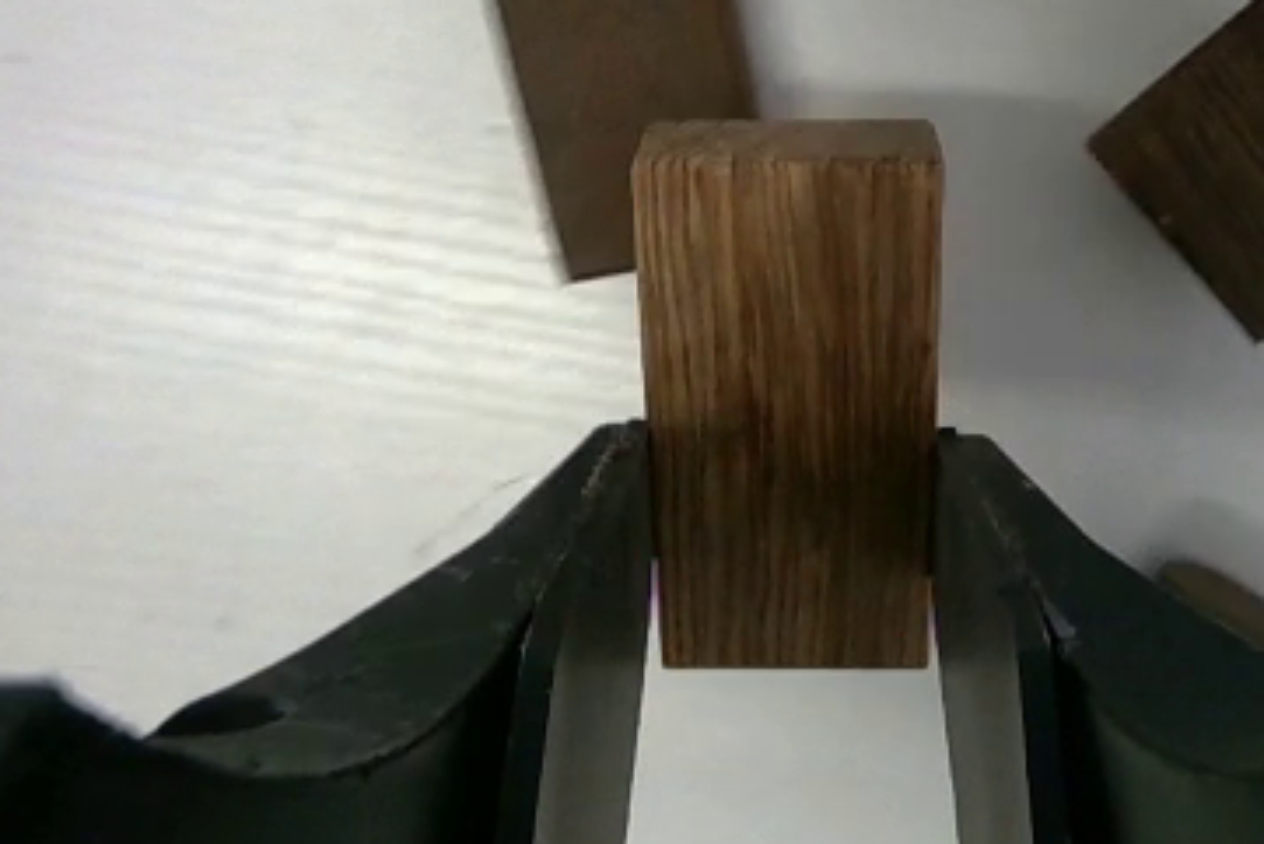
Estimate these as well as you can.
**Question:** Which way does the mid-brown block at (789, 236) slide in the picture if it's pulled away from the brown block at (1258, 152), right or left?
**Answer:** left

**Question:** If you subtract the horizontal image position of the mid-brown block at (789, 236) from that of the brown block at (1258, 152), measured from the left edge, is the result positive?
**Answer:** yes

